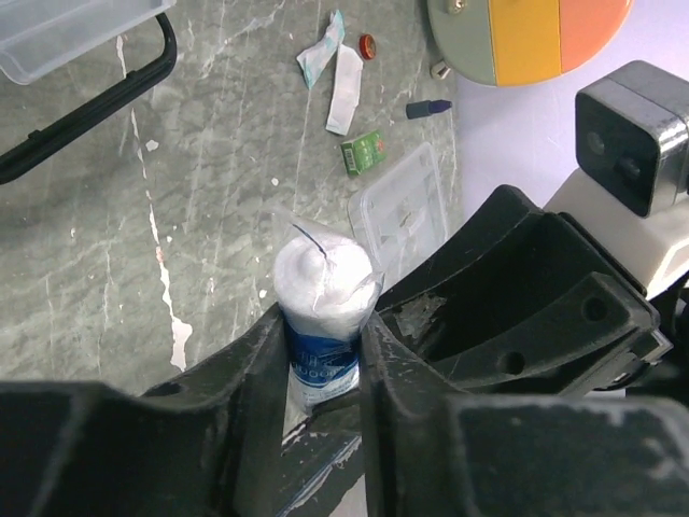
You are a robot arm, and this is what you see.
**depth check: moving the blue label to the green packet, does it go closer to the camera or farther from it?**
farther

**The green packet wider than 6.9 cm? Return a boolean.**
False

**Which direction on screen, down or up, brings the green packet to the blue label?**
down

